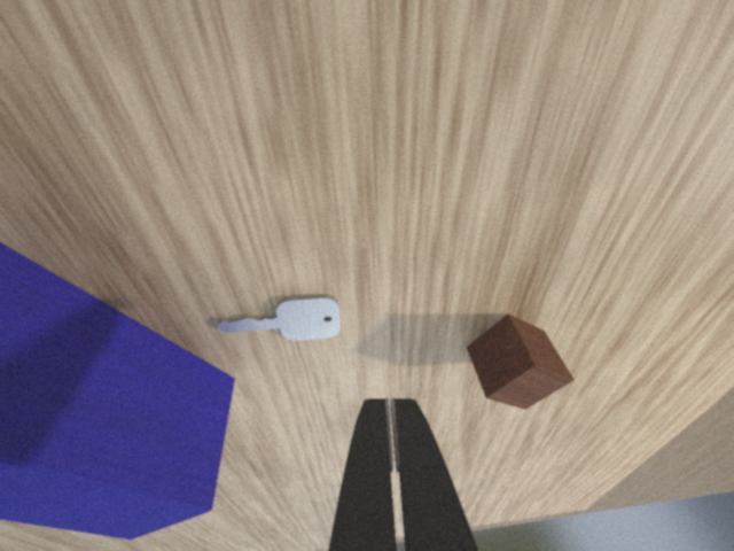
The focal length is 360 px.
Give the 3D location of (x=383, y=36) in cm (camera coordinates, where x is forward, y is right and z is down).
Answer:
(9.4, 0.4, -6.2)

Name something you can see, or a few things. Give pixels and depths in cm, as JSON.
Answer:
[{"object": "block", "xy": [517, 363], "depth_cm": 16.4}, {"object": "key", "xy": [294, 318], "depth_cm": 15.9}]

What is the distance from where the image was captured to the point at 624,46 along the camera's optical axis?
0.336ft

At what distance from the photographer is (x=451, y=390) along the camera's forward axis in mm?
224

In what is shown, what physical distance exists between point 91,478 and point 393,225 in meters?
0.128

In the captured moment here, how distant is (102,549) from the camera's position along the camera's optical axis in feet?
1.170

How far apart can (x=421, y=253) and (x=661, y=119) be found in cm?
9.0

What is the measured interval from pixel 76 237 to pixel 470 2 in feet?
0.463

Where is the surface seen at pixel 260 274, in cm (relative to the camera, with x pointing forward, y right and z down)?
(14.4, -4.2, 0.0)

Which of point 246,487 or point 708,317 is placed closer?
point 708,317

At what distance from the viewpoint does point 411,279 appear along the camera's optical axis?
0.155m

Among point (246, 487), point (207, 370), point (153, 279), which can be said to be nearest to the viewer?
point (153, 279)

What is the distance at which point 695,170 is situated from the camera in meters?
0.134

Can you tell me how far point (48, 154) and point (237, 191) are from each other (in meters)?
0.052

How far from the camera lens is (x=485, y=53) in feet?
0.327

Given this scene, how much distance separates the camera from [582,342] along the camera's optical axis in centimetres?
20.4

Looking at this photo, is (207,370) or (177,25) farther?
(207,370)

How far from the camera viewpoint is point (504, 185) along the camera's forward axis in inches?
5.06
